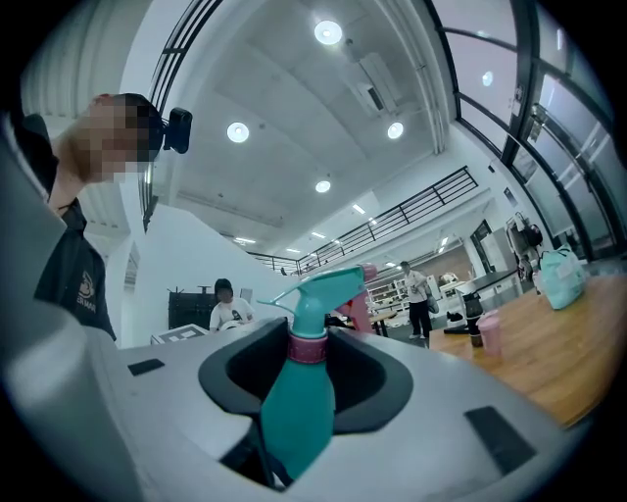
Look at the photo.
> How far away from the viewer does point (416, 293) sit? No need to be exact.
238cm.
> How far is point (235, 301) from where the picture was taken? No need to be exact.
157cm.
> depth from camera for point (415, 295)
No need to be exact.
239cm.
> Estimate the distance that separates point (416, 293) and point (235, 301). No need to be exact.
300cm.
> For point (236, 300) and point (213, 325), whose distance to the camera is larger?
Point (236, 300).
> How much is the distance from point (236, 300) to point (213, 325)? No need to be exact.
38cm.
